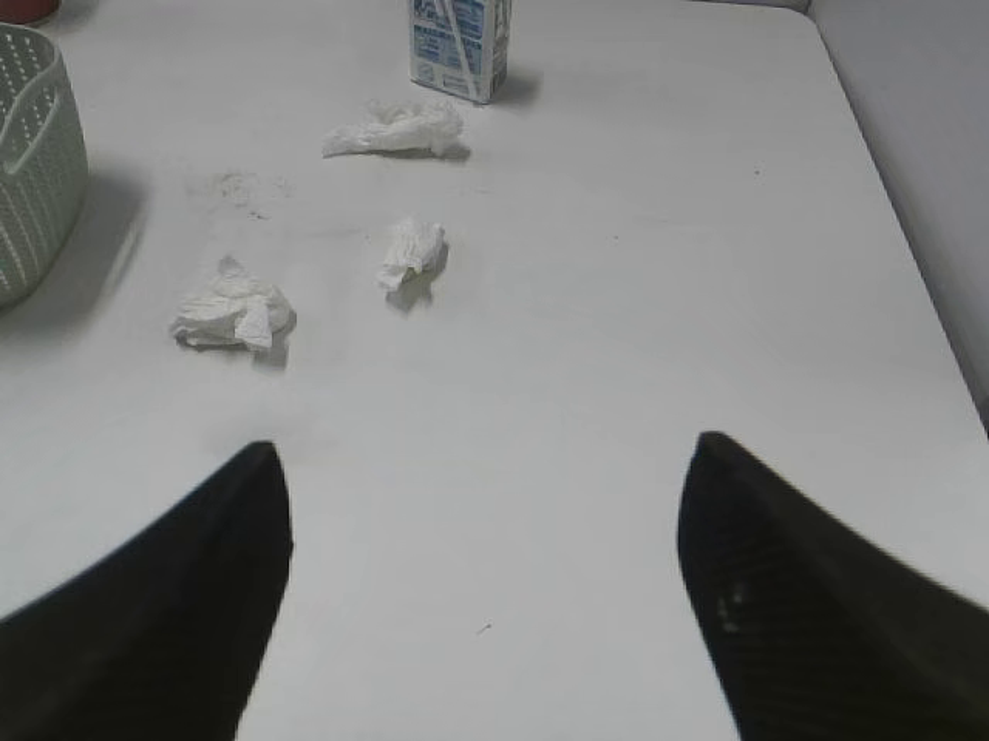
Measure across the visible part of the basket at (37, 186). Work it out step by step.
Real size ≈ 13.5 cm
Edges: (44, 36), (44, 275)
Apparent size = 275 − 36 = 239 px
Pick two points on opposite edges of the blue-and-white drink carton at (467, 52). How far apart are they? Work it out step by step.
Real size ≈ 7.0 cm
Edges: (410, 52), (507, 52)
Apparent size = 507 − 410 = 97 px
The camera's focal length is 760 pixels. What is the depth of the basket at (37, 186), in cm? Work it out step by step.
Depth = focal length × real size / apparent size = 760 × 13.5 / 239 = 42.9 cm
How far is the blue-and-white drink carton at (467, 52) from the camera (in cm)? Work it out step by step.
Depth = focal length × real size / apparent size = 760 × 7.0 / 97 = 54.8 cm
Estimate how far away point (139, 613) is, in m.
0.074
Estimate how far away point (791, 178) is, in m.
0.502
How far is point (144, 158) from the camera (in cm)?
51.5
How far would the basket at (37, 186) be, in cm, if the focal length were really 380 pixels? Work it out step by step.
Depth = focal length × real size / apparent size = 380 × 13.5 / 239 = 21.5 cm
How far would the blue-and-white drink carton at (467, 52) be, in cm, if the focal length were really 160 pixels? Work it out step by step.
Depth = focal length × real size / apparent size = 160 × 7.0 / 97 = 11.5 cm
